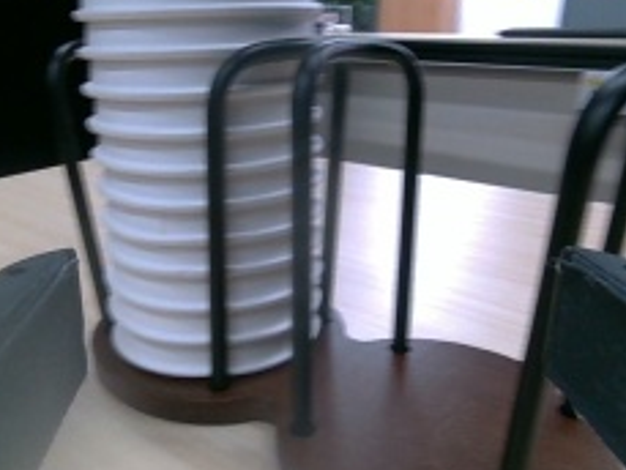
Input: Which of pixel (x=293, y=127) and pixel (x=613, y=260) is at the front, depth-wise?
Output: Pixel (x=613, y=260)
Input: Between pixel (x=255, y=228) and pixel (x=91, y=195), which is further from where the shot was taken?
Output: Pixel (x=91, y=195)
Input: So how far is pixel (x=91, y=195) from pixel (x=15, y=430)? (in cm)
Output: 43.2 cm
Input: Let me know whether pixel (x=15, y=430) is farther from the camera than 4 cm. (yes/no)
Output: Yes
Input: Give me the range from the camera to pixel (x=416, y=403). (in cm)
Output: 20.7 cm
